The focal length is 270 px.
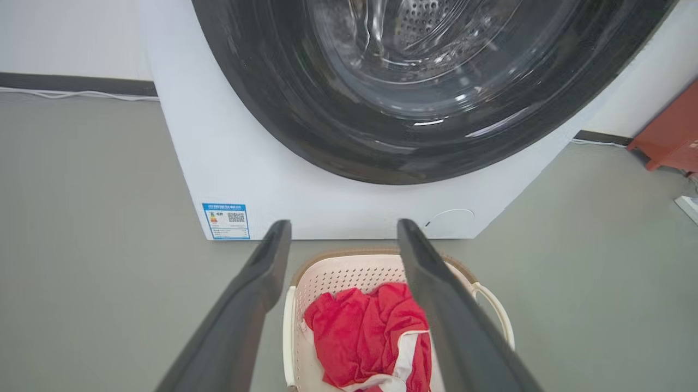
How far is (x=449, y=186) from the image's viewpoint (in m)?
0.49

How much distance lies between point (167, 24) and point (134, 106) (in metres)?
0.65

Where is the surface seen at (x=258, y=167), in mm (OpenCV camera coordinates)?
(-135, -32, 403)

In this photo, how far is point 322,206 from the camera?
1.617 feet

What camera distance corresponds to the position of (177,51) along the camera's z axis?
0.26m

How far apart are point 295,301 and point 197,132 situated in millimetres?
260

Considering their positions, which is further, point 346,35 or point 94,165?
point 94,165

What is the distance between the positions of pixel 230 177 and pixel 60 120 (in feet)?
2.09

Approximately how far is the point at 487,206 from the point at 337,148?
0.38 meters

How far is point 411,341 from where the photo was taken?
0.39 m

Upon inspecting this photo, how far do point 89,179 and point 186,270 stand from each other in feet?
1.09

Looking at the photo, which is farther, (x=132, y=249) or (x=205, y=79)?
(x=132, y=249)

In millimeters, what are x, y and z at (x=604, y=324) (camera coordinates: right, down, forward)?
(587, 311, 575)

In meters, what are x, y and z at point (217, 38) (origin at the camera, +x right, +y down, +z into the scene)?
(-0.122, -0.141, 0.246)

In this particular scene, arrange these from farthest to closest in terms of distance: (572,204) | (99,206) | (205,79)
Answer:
1. (572,204)
2. (99,206)
3. (205,79)

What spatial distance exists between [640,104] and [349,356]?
1417mm

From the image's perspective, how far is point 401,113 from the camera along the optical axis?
1.174ft

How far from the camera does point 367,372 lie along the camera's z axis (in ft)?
1.27

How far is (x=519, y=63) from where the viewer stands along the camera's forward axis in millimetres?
335

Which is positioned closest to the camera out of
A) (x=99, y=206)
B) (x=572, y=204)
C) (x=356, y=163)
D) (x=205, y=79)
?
(x=205, y=79)

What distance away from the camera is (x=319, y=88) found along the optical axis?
12.20 inches

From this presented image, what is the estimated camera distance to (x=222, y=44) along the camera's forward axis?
250 millimetres

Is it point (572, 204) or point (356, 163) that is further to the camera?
point (572, 204)
